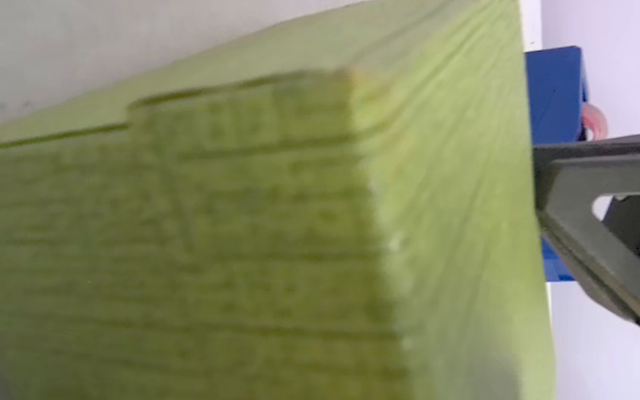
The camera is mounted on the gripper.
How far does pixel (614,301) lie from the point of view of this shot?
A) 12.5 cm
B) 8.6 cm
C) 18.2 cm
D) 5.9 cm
C
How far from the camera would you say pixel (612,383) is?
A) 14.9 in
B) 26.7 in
B
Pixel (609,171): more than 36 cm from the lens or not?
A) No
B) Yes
A
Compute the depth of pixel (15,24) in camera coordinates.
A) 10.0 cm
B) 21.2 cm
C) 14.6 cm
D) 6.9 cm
A
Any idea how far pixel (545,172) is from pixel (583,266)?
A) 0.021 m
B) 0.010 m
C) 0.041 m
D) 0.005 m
C
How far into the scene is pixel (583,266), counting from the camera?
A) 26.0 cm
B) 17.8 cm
B
